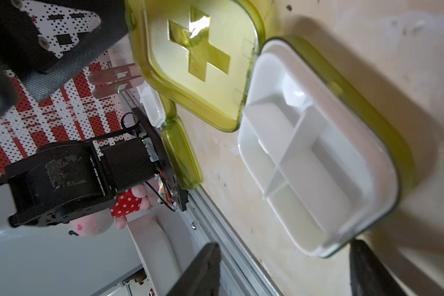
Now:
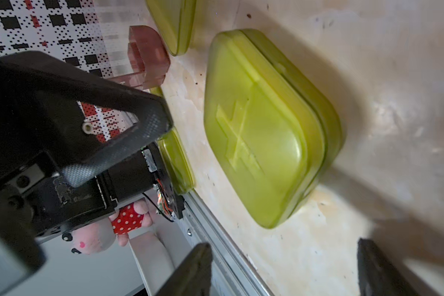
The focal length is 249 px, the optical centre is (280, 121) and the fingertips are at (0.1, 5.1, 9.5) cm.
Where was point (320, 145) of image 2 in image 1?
[394, 191]
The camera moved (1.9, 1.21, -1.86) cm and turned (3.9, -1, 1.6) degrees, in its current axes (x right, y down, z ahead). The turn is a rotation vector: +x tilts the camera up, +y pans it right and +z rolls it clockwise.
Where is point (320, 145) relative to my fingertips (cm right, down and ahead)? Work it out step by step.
Match in image 1: (394, 191)
Lens distortion: small
Without the rotation = (394, 191) rotated by (-3.9, 1, -1.6) degrees = (404, 207)
Disparity in x = 404 - 320 = 84 px
Pixels from centre = 404 - 280 = 124 px
Depth = (focal length · move right - pixels from centre · move ahead) / disparity = (249 · 1.9 - 124 · (-1.86)) / 84 = (473.1 - (-230.64)) / 84 = 703.74 / 84 = 8.4 cm
Right of the camera = (x - centre x) · depth / focal length = (320 - 280) · 8.4 / 249 = 1.3 cm
Down from the camera = (y - centre y) · depth / focal length = (145 - 121) · 8.4 / 249 = 0.8 cm
Offset = (right, down, depth) - fingertips = (1.3, 0.8, 8.4) - (0.1, 5.1, 9.5) = (1.2, -4.3, -1.1) cm
Is that point where the fingertips would close? no
